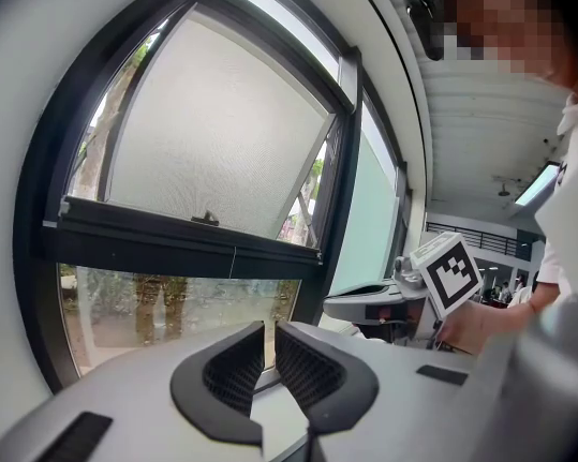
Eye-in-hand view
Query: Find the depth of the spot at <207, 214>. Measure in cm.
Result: Somewhere near 62.4 cm.
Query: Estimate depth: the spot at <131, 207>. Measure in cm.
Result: Close to 41.7 cm.
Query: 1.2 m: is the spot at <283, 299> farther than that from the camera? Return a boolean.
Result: False
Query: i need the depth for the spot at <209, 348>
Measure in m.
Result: That's 0.060 m.
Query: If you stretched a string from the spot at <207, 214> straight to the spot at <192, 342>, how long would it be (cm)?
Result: My estimate is 64.5 cm.
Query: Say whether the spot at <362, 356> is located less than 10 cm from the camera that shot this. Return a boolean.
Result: True
